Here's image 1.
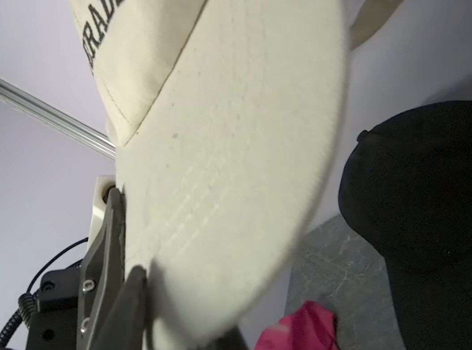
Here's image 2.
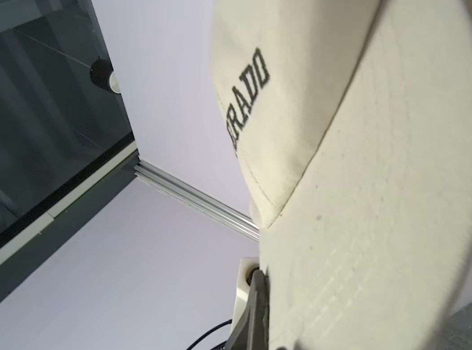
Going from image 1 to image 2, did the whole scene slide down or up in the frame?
down

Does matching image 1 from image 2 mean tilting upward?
no

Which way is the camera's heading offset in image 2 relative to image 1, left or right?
left

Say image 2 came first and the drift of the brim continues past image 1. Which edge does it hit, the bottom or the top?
the top

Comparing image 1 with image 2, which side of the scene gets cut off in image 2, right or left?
right

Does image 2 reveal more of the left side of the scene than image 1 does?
yes

